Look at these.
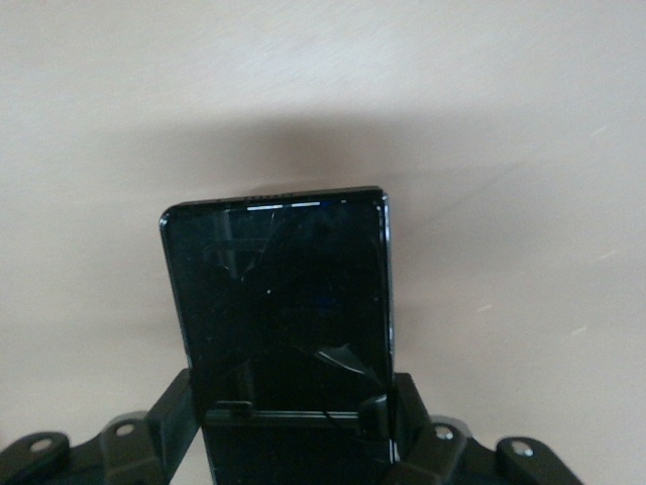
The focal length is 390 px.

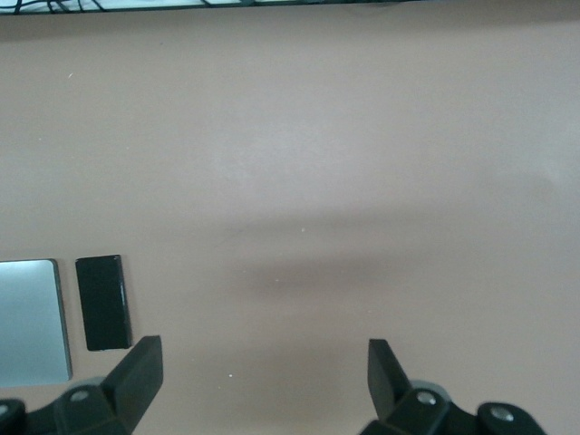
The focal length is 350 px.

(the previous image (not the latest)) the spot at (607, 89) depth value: 16.8 cm
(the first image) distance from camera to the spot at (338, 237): 11.7 cm
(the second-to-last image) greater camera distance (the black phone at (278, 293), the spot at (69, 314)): the spot at (69, 314)
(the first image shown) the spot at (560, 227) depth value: 18.8 cm
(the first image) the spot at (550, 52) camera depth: 16.4 cm
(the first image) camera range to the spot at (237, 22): 16.2 cm
